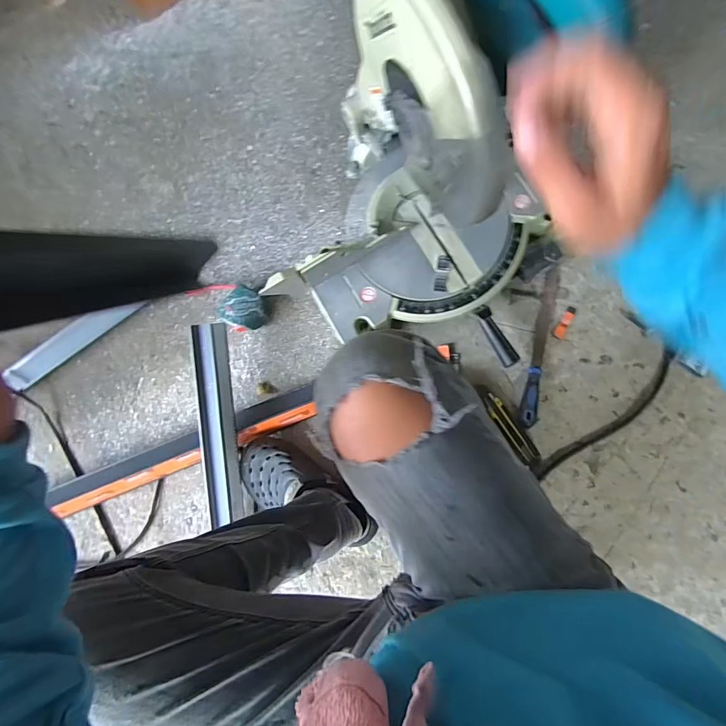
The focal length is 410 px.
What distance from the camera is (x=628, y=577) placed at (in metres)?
0.686

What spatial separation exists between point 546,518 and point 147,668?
38.0 cm

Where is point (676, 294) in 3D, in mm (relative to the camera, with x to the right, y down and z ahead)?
(191, -42, 253)

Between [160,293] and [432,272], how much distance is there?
426 millimetres

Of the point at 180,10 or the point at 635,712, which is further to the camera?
the point at 180,10

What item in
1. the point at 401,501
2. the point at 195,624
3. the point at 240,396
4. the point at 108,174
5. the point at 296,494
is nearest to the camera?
the point at 401,501

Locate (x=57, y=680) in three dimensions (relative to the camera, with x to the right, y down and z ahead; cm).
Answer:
(-19.4, 20.2, 26.4)

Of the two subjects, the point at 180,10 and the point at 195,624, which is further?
the point at 180,10

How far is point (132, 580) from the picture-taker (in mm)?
412

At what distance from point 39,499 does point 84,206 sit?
0.826 metres

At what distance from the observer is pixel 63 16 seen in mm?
945

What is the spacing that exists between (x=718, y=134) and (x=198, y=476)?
115.6 cm

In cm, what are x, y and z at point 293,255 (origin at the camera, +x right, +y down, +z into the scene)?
(-13.9, -21.5, 82.6)

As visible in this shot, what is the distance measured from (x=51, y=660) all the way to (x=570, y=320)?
2.581 feet

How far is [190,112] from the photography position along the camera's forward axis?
881 mm

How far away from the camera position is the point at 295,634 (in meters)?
0.422

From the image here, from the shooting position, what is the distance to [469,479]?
1.103 feet

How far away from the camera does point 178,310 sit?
2.755ft

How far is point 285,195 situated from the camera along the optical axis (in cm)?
83.9

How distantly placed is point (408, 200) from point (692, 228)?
0.540 m

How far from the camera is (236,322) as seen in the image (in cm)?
77.1

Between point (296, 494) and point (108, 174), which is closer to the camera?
point (296, 494)

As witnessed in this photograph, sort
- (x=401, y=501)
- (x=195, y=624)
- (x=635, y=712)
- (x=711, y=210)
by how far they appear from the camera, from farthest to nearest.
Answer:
(x=195, y=624)
(x=401, y=501)
(x=711, y=210)
(x=635, y=712)
